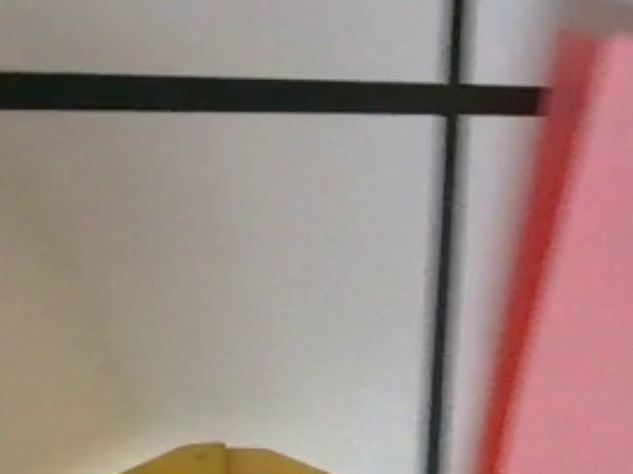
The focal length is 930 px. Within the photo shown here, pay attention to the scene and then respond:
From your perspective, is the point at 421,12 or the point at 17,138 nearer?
the point at 17,138

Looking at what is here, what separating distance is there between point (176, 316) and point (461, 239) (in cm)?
4.0

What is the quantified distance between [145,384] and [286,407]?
0.74 inches

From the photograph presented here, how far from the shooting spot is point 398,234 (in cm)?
11.8

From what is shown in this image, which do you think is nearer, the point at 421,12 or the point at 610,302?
the point at 421,12

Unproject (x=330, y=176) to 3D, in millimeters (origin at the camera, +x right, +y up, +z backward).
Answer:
(1, 7, -111)

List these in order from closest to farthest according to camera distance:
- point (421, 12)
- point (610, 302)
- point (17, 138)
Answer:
1. point (17, 138)
2. point (421, 12)
3. point (610, 302)

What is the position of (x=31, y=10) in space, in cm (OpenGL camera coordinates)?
(-2.9, 2.3, -9.0)

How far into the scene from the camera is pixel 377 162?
0.376 ft

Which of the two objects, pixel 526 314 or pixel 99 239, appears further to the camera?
pixel 526 314

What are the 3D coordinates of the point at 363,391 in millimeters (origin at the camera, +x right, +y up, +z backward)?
(6, -19, -119)

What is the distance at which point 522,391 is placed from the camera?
133 millimetres

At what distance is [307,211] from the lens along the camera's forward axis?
4.36 inches

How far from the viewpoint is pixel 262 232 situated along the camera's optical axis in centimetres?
10.8

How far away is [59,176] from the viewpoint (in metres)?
0.094

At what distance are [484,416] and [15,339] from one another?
2.60 inches

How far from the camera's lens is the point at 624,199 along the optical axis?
0.138 meters

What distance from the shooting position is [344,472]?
0.394 feet

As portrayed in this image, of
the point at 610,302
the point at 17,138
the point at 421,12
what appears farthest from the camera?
the point at 610,302

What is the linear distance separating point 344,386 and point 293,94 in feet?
0.121

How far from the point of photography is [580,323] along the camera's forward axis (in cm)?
13.7

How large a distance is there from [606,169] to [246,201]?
5.7 centimetres
